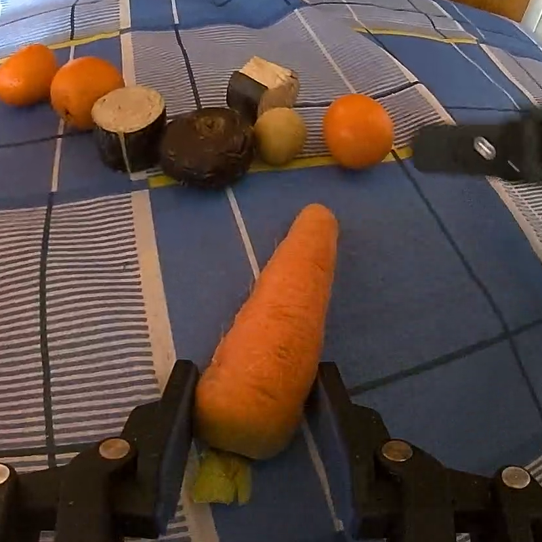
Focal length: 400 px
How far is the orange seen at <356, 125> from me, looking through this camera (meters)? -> Roughly 0.169 meters
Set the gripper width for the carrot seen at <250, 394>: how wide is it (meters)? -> Roughly 0.026 meters
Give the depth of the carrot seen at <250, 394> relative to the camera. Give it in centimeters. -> Roughly 9.9 centimeters
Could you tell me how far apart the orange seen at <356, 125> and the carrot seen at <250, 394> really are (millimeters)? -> Roughly 128 millimeters
